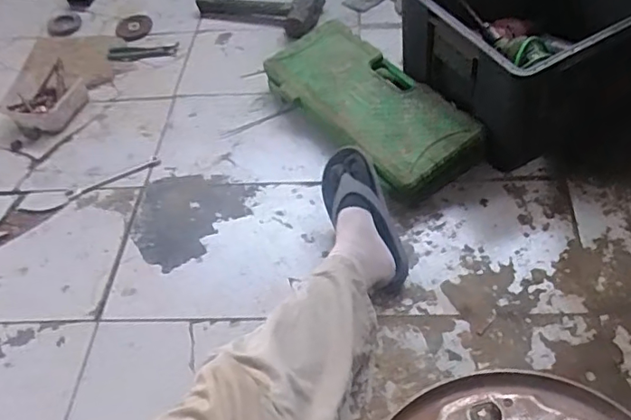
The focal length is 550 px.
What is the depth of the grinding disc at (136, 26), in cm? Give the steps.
Endpoints: (115, 33), (152, 22)
True size ≈ 9.9 cm
Apparent size = √((152 - 115)² + (33 - 22)²) = 39 px
Distance = focal length · true size / apparent size = 550 · 9.9 / 39 = 139.6 cm
